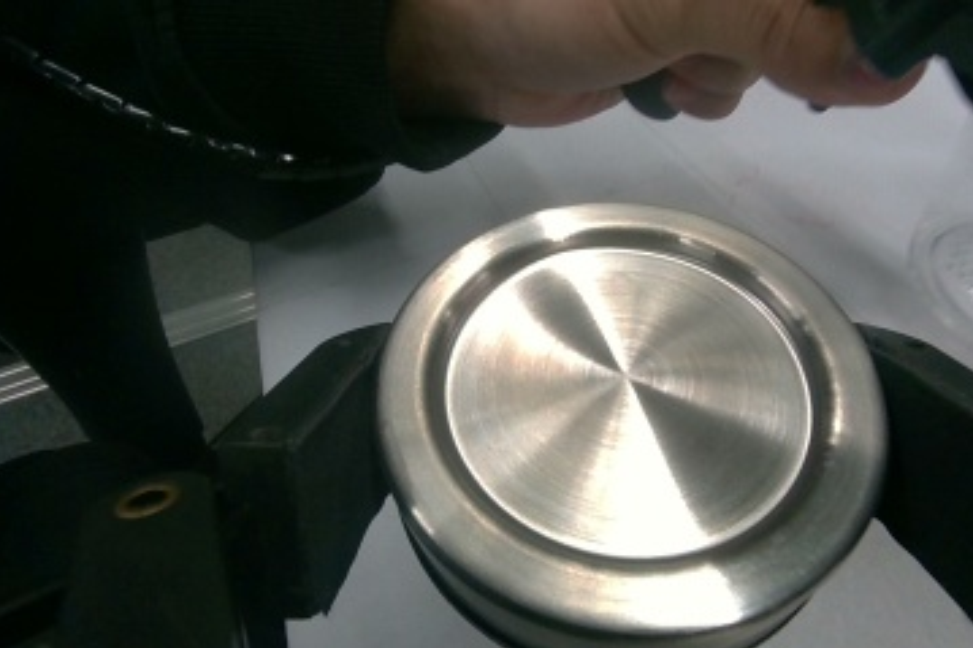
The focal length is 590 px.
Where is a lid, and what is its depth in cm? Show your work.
Pixel: (632, 416)
Edges: (380, 427), (882, 427)
Size in pixels = 882 − 380 = 502 px
Actual size ≈ 6.2 cm
Depth = focal length × actual size ÷ size in pixels = 590 × 6.2 ÷ 502 = 7.3 cm
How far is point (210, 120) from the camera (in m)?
0.184
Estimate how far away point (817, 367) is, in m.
0.076
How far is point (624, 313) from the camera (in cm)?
8.2
